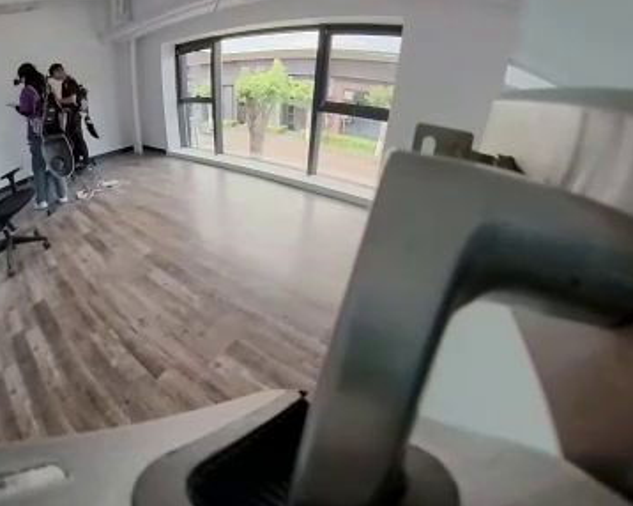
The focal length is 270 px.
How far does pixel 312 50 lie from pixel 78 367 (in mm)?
3416

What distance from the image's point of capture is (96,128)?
138.77 inches

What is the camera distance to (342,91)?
8.626ft

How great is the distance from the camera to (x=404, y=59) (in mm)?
2006

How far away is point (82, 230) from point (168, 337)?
5.312 ft

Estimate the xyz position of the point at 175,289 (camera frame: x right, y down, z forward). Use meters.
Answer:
(-0.826, 0.213, 1.449)

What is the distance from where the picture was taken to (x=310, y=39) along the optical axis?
253.0 centimetres

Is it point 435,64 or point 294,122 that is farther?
point 294,122

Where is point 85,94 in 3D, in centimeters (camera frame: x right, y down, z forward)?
(-344.7, -240.9, 289.4)

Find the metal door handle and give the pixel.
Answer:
(444, 280)

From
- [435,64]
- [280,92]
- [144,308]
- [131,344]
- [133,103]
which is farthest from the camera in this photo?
[133,103]

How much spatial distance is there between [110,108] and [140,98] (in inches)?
22.44

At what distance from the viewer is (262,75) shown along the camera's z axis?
3.016m

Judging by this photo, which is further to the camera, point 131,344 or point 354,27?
point 354,27

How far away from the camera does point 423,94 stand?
2.040 m

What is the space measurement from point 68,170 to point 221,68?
2.450 m

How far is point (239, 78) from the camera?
3191 millimetres

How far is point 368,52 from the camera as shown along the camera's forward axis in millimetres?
2298
